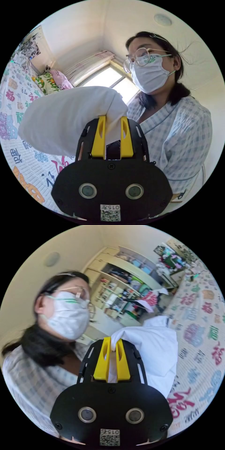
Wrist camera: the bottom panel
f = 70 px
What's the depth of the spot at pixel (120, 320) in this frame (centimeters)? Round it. 204
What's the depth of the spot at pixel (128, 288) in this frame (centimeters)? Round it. 155
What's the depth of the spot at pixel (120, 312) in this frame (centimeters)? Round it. 194
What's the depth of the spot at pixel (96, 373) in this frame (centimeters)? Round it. 6
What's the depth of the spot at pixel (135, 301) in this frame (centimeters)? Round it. 94
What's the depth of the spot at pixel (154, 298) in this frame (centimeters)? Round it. 76
